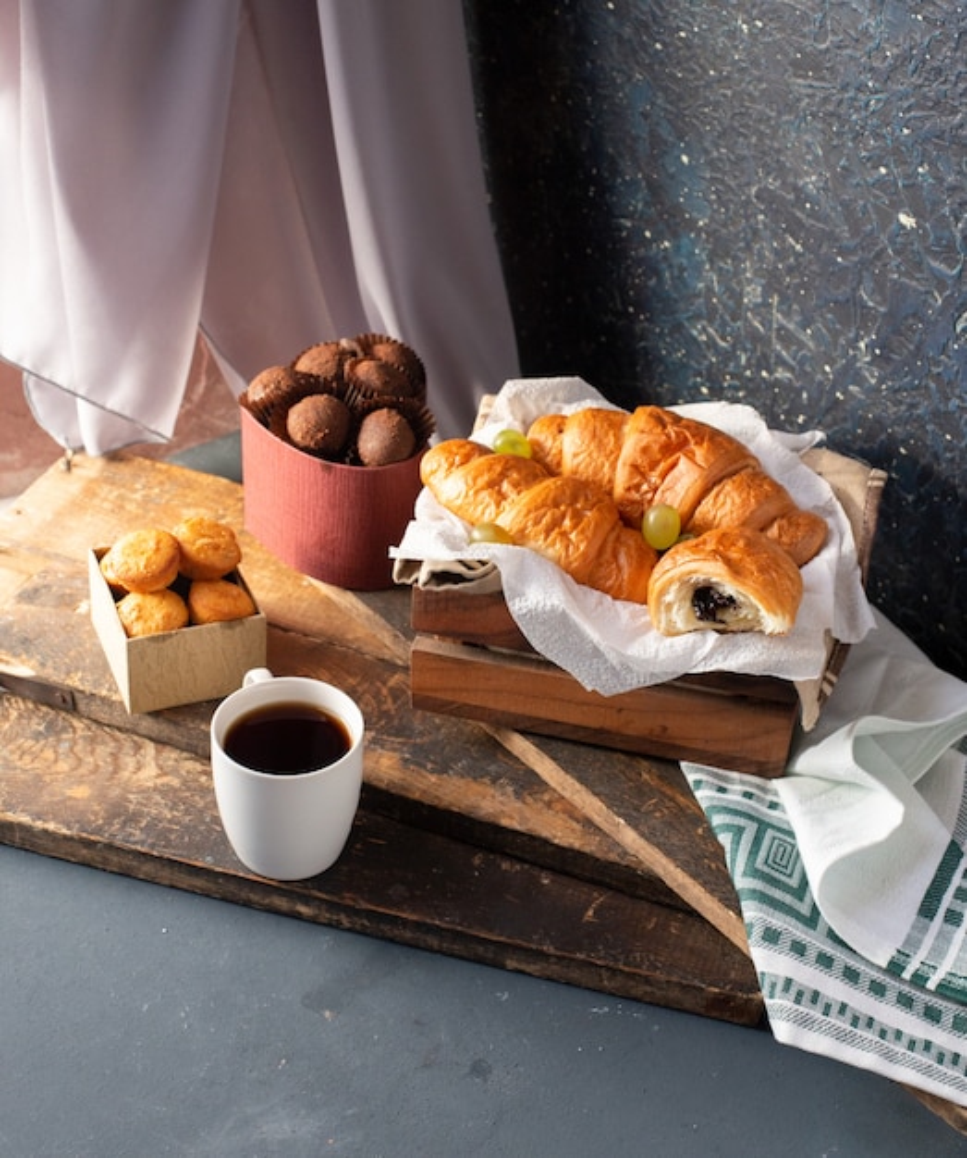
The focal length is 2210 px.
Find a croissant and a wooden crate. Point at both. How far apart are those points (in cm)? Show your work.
Croissant: at (675, 474), depth ≈ 124.1 cm
Wooden crate: at (640, 716), depth ≈ 122.1 cm
Difference across the image ≈ 13.7 cm
Depth difference = 124.1 − 122.1 = 2.0 cm
Straight-line distance = √(difference across the image² + depth difference²) = √(13.7² + 2.0²) = 13.8 cm
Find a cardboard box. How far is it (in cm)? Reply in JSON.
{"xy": [326, 509], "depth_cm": 134.7}
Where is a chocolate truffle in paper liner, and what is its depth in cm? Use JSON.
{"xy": [389, 430], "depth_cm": 132.7}
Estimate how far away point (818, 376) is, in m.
1.38
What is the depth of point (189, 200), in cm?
143.4
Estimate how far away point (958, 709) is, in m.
1.23
